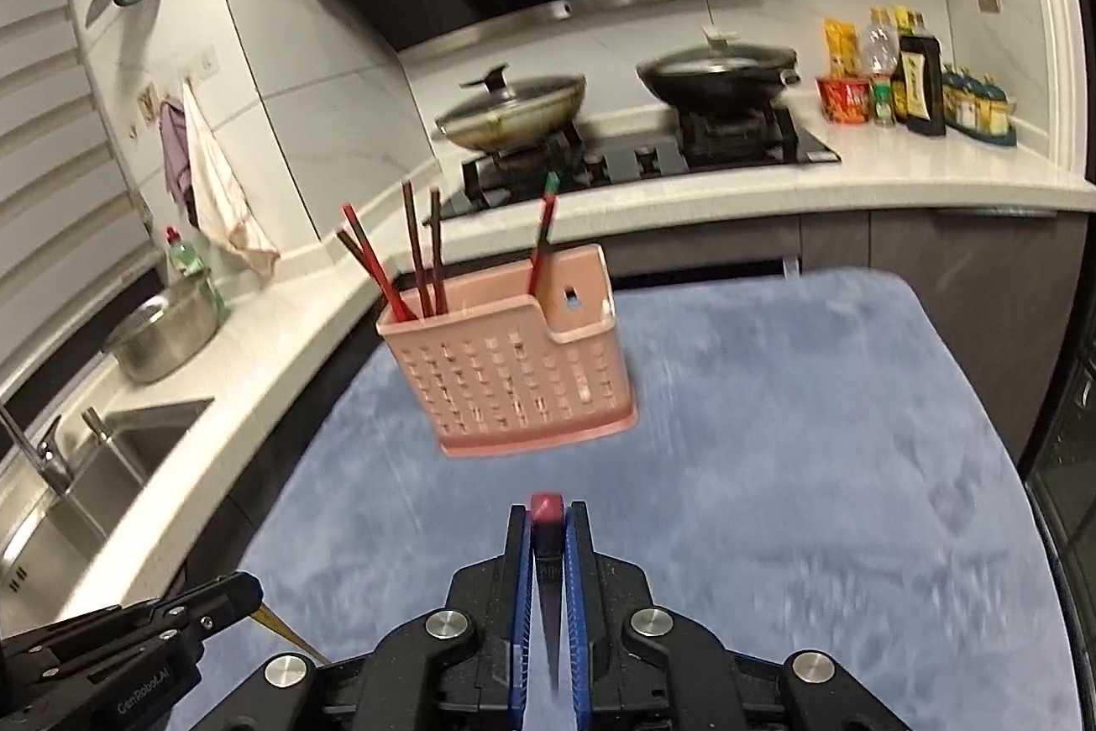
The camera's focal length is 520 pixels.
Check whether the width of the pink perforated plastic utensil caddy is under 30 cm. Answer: Yep.
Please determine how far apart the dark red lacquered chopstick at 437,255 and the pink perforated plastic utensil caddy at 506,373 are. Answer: 11.9 cm.
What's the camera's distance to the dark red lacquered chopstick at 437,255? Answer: 42.8 cm.
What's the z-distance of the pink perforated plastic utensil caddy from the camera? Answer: 41.8 cm.
